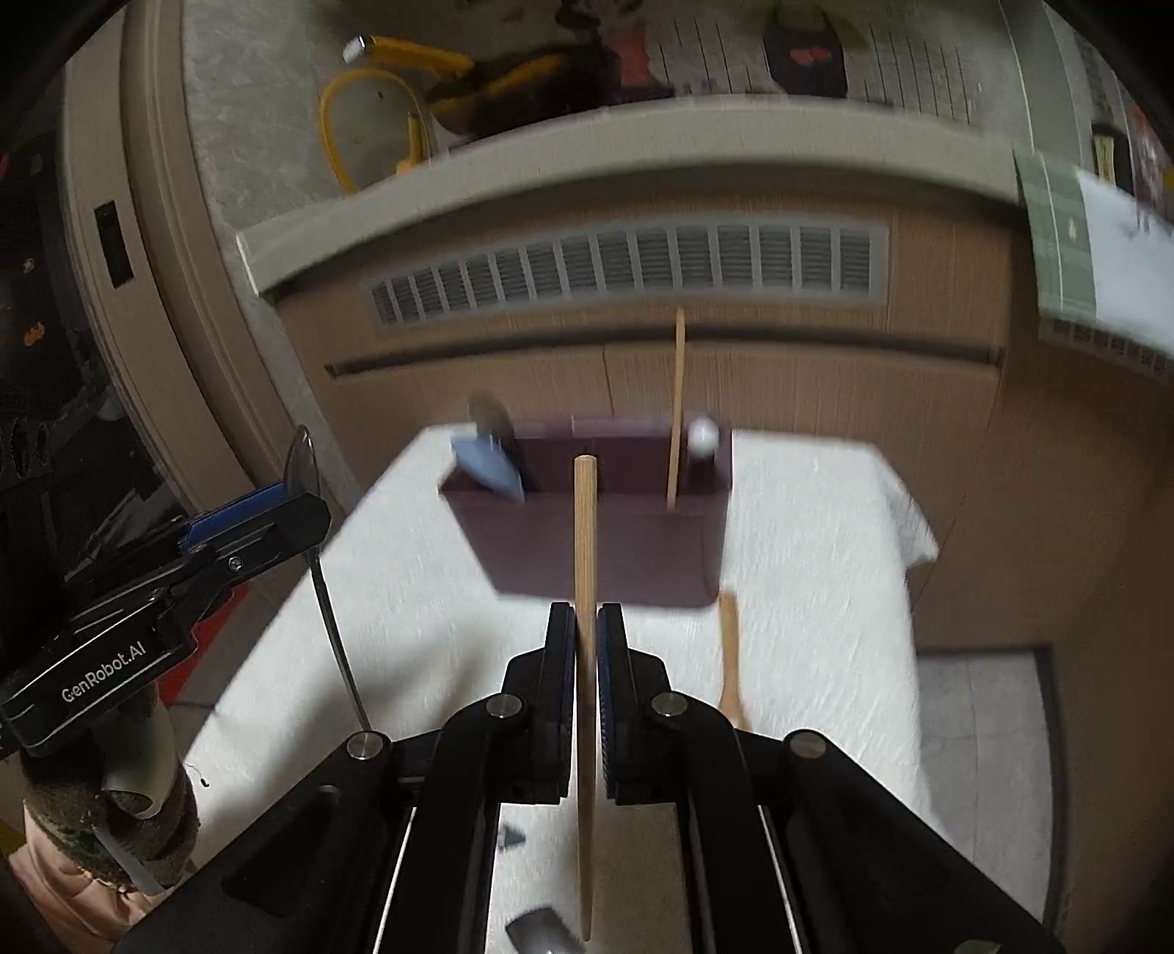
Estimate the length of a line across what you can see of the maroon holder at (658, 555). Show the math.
Actual span: about 17.6 cm
Opposite edges: (445, 499), (726, 517)
Span in the image = sqrt((726 - 445)^2 + (517 - 499)^2) = 282 px
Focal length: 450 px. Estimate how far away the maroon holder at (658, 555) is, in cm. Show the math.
Depth = focal length * actual span / span in the image = 450 * 17.6 / 282 = 28.1 cm
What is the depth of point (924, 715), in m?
0.579
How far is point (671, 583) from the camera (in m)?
0.289
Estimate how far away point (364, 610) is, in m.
0.361
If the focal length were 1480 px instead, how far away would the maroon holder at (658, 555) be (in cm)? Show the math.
Depth = focal length * actual span / span in the image = 1480 * 17.6 / 282 = 92.4 cm
